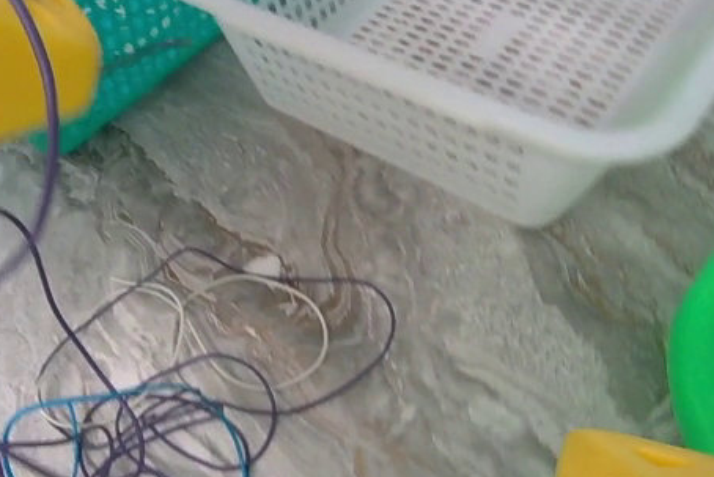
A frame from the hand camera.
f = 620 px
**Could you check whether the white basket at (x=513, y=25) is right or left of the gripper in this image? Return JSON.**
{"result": "right"}

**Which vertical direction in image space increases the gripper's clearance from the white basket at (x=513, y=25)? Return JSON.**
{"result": "down"}

